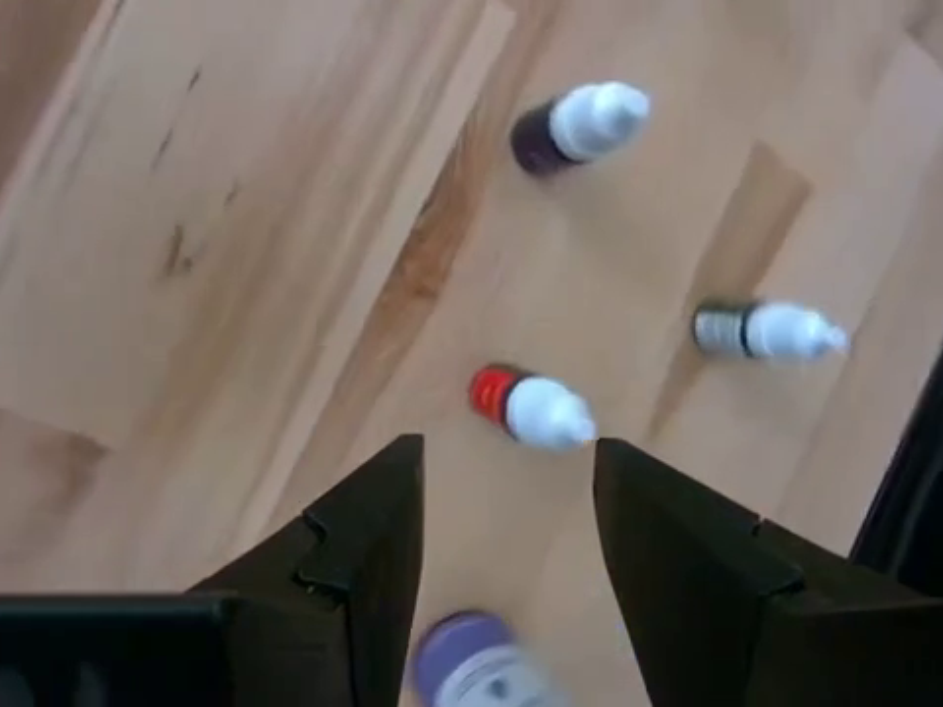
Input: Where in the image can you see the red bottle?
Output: 527,405
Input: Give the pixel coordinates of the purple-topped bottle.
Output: 478,670
